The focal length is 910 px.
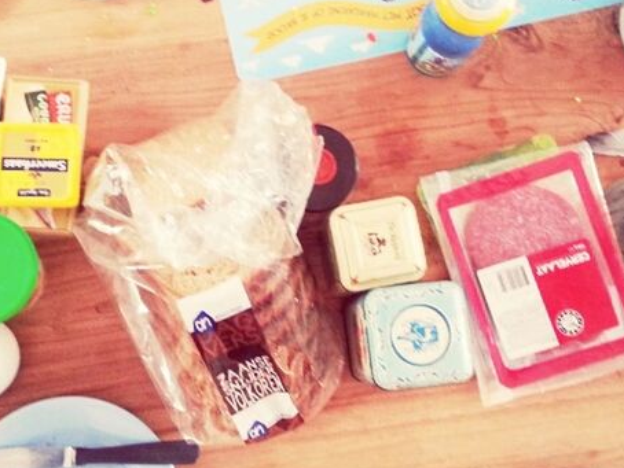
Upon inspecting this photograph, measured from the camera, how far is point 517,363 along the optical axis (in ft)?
2.59

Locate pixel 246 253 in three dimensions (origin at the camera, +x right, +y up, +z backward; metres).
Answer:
(-0.05, -0.02, -0.73)

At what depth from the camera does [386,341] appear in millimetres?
727

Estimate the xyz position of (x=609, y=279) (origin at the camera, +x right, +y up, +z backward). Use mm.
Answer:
(259, -39, -797)

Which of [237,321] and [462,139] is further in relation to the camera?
[462,139]

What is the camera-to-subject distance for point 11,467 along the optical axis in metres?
0.72

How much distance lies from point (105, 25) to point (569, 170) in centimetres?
44

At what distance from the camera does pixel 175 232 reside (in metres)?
0.73

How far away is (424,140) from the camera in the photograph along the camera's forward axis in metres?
0.85

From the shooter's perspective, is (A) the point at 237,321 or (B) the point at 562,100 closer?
(A) the point at 237,321

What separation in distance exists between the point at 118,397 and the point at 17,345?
0.32 ft

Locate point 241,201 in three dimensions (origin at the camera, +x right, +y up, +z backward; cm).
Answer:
(-6, 3, -75)

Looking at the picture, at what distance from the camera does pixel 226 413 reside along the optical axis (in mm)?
734

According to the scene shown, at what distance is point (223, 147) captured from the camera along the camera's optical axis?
30.3 inches

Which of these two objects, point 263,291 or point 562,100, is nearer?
point 263,291

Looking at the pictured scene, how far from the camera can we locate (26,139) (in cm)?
75

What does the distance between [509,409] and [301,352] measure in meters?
0.21

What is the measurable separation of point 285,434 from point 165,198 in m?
0.23

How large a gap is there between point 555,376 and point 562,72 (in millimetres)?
291

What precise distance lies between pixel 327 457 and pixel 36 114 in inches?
15.4

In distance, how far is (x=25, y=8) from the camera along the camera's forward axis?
83 cm
